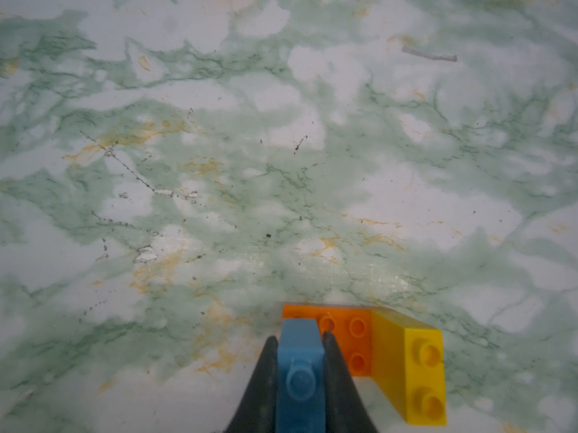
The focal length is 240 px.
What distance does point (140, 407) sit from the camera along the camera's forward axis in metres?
0.129

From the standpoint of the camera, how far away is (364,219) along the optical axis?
15.3cm

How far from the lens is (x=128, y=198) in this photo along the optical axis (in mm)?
148

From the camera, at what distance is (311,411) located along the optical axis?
76 millimetres

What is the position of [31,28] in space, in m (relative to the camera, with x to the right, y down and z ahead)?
(-0.177, -0.120, 0.164)

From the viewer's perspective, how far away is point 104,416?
128mm

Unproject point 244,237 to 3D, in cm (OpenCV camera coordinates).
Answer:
(-2.6, 1.2, 14.7)

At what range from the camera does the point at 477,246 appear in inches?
6.07

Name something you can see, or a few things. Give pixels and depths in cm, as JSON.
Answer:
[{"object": "yellow brick", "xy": [414, 359], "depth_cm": 9.5}, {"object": "small grey scrap", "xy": [429, 56], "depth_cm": 17.8}, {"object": "orange plate", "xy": [347, 337], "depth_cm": 13.0}, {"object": "pale blue brick", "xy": [299, 359], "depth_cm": 7.8}]

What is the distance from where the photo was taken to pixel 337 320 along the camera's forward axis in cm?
13.1

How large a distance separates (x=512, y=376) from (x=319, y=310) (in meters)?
0.120

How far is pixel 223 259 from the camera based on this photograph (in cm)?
14.4

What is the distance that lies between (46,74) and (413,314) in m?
0.274

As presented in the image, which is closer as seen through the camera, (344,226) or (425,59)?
(344,226)

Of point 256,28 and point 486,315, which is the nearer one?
point 486,315

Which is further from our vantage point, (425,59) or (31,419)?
(425,59)

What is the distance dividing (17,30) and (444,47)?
0.303m

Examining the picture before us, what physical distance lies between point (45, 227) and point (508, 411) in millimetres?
284
